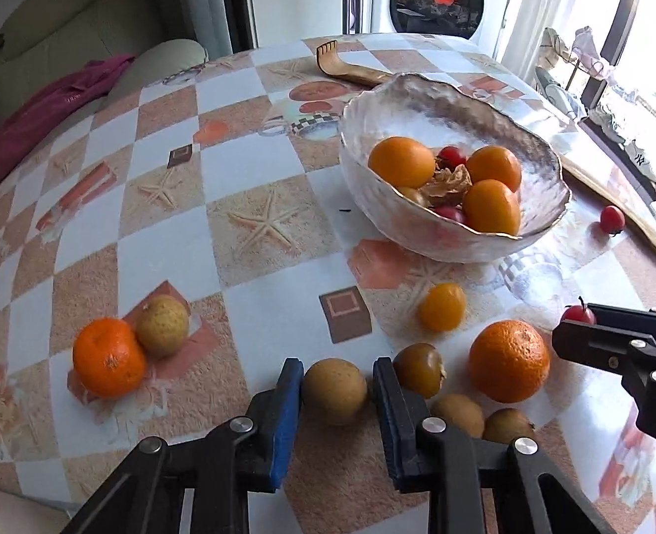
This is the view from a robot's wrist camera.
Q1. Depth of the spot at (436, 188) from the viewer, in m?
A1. Roughly 0.150 m.

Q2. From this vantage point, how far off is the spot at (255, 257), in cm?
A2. Roughly 15.6 cm.

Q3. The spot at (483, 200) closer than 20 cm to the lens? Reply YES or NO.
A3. YES.

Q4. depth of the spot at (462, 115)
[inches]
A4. Roughly 6.8 in.

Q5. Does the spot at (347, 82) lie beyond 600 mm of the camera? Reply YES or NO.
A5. NO.

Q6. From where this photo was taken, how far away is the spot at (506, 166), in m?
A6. Roughly 0.145 m.

